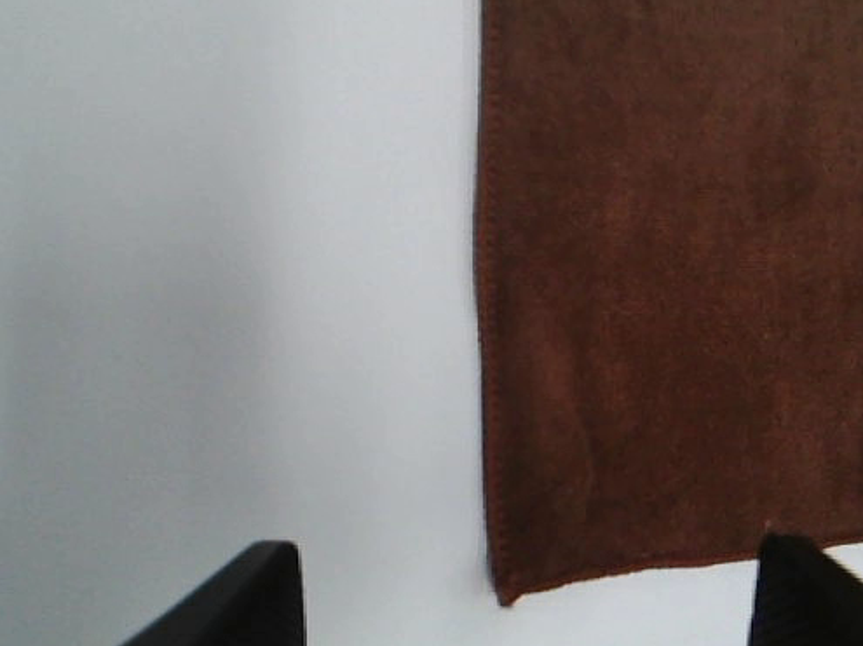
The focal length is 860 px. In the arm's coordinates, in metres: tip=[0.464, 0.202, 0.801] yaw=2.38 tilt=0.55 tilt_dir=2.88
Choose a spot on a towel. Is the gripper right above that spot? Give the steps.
Towel: pixel (774, 289)
Spot straight below the gripper: (356, 485)
Offset right in the picture ~ 0.125 m
Offset up in the picture ~ 0.043 m
Picture right, in the arm's axes = (cos(yaw), sin(yaw)) = (cos(2.38), sin(2.38)) = (-0.724, 0.690)
Picture up, in the arm's axes = (-sin(yaw), cos(yaw)) = (-0.690, -0.724)
Move = offset right * picture right + offset up * picture up = 0.125 * (-0.724, 0.690) + 0.043 * (-0.690, -0.724) = (-0.120, 0.055) m
New position = tip + move = (0.464, 0.202) + (-0.120, 0.055) = (0.344, 0.257) m
Distance to move = sqrt((-0.120)**2 + 0.055**2) = 0.132 m
Lined up (within 0.02 m)? 0.132 >= 0.02, so no
